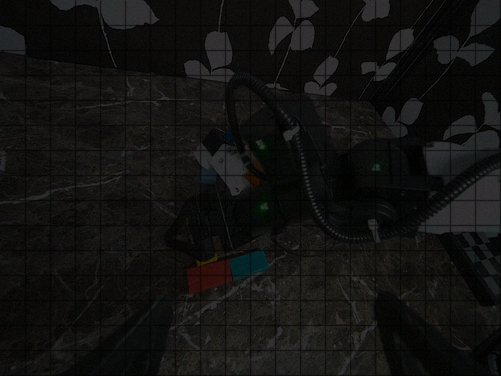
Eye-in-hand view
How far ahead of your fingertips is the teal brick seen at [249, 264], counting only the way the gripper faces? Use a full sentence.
The fingertips would draw level with the teal brick seen at [249, 264] after a forward move of 17.5 centimetres.
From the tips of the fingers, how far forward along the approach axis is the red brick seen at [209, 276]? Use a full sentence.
Depth-wise, along the approach, the red brick seen at [209, 276] lies in front of the fingers by 14.8 centimetres.
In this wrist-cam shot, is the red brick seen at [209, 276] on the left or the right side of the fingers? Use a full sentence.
In the photo, the red brick seen at [209, 276] is found to the left of the gripper.
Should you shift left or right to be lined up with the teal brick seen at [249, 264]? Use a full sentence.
From the hand's current position, the teal brick seen at [249, 264] is to the left.
